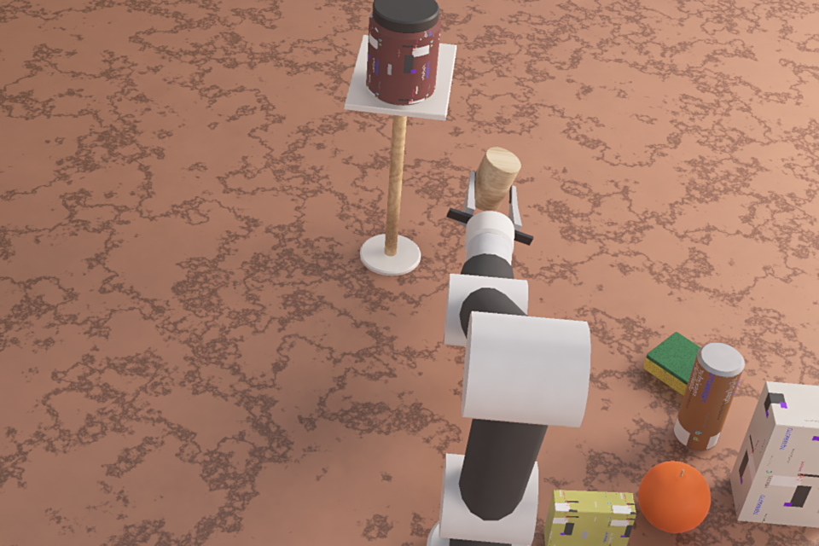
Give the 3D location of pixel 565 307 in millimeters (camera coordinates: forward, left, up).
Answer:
(1587, -206, -46)

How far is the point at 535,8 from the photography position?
2188 millimetres

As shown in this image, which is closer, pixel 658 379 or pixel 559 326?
pixel 559 326

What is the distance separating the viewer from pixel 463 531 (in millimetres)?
1165

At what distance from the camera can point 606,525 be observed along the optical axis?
1.262m

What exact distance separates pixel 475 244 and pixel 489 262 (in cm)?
4.7

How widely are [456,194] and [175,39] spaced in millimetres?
606

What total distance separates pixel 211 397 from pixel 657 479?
1.724ft

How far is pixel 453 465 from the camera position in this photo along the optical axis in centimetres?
117.3

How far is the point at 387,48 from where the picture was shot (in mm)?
1344

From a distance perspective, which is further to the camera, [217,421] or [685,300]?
[685,300]

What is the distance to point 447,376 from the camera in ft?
4.853

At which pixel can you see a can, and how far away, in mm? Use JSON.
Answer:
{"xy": [708, 396], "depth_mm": 1350}

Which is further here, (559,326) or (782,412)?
(782,412)

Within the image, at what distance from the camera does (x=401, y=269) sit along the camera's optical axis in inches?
63.47

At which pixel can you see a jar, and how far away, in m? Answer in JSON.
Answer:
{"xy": [403, 50], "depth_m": 1.341}

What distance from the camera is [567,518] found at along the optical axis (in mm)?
1254

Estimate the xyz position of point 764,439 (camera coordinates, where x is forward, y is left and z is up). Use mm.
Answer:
(1266, -374, -176)

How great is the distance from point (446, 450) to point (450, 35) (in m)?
0.939
